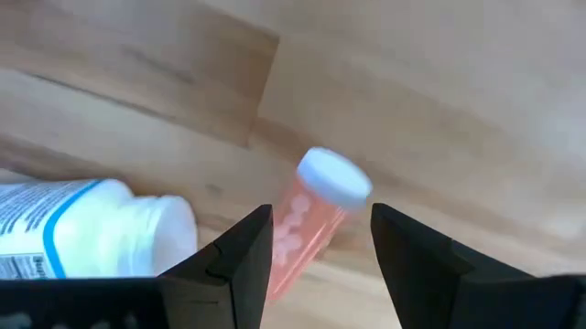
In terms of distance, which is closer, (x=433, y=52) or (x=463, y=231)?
(x=433, y=52)

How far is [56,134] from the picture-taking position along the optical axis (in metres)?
0.120

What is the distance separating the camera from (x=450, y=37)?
10.3 centimetres

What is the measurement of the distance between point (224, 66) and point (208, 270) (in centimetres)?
7.5

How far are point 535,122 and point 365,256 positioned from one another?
90 mm

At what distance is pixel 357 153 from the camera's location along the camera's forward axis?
4.78 inches

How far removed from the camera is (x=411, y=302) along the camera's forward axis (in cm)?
7.8

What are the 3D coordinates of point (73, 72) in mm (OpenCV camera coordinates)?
(-84, -34, 109)

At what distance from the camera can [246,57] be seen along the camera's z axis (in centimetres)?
10.6

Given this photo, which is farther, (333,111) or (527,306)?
(333,111)

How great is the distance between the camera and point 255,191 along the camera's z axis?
130 millimetres

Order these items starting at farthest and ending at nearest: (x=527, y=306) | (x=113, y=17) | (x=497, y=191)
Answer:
1. (x=497, y=191)
2. (x=113, y=17)
3. (x=527, y=306)

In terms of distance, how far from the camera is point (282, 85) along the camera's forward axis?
0.111 meters

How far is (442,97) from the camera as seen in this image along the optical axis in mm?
112

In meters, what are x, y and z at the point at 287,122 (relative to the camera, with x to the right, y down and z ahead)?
(-0.004, -0.016, 0.117)

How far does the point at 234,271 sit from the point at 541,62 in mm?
125

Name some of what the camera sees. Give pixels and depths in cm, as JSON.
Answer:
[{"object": "pink vial", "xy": [307, 228], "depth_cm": 13.0}, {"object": "white cap", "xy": [334, 175], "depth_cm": 12.1}]
